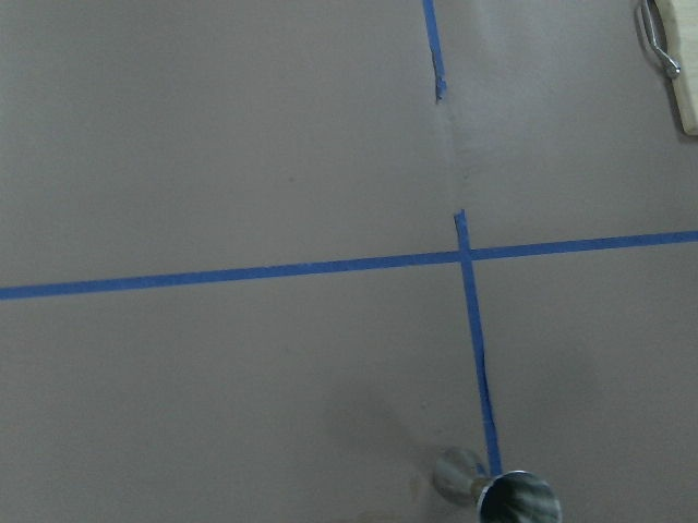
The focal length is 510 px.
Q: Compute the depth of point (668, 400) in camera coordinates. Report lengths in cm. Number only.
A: 42.3
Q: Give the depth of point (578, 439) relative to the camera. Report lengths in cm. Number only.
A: 41.0
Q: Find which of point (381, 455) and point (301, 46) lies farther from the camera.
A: point (301, 46)
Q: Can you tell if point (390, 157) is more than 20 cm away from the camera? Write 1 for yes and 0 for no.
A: 1
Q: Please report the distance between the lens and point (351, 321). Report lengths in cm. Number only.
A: 41.6
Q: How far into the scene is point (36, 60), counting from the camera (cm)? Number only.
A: 44.2
